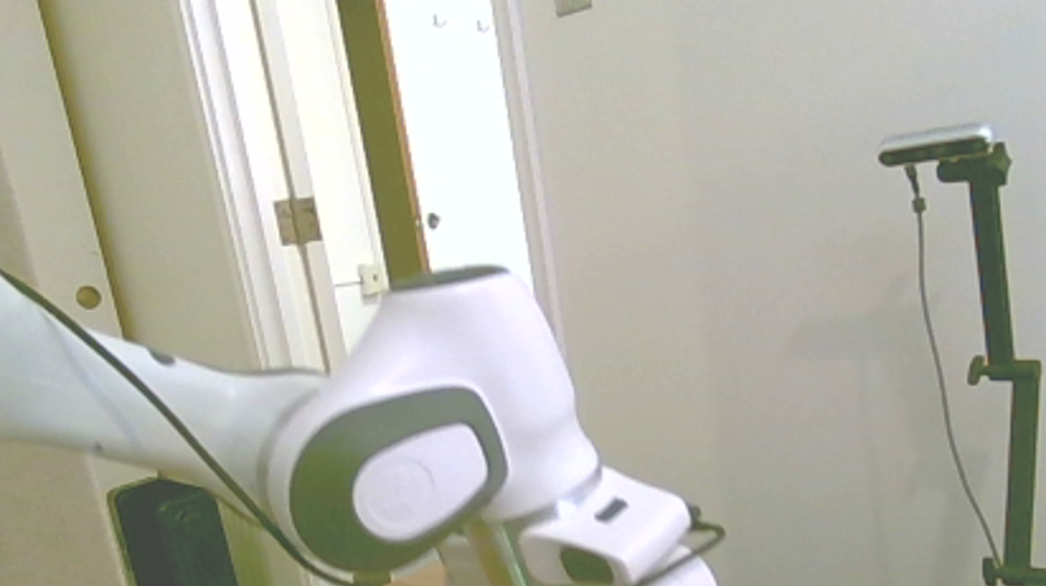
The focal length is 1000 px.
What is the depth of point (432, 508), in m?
0.484
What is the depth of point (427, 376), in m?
0.496
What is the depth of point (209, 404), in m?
0.542
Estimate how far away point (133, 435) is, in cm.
51.6
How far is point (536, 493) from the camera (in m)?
0.537
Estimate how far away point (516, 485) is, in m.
0.532
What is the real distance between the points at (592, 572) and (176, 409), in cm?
23.7
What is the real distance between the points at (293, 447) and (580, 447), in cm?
15.7
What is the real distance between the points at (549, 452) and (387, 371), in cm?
9.9
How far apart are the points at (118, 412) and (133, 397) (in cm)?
1.1
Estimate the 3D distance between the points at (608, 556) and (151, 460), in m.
0.246
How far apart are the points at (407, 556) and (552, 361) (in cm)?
12.9
